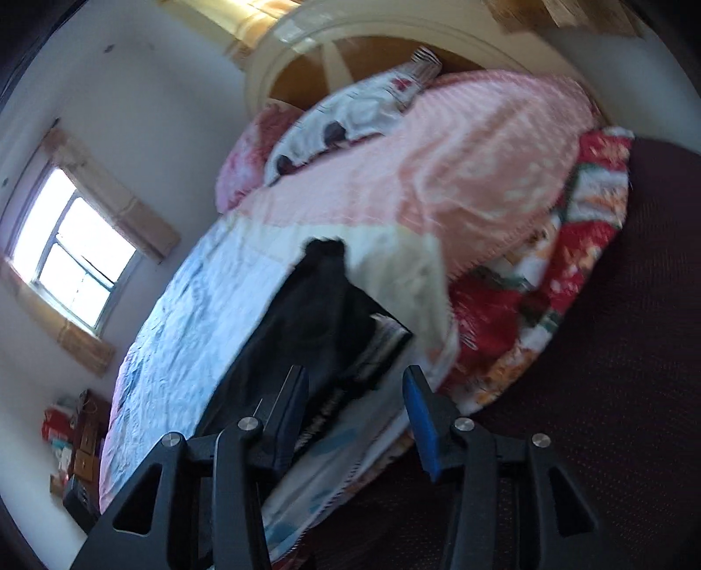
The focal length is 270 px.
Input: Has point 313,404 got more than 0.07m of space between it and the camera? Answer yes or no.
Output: Yes
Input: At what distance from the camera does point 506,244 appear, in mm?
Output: About 166mm.
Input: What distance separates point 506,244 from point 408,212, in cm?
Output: It's about 7.5cm.
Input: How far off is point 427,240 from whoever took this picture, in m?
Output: Point 427,240 sits about 0.158m away.
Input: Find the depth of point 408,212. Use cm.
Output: 18.5cm or so.
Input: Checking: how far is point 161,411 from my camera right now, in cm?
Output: It's 42.9cm away.
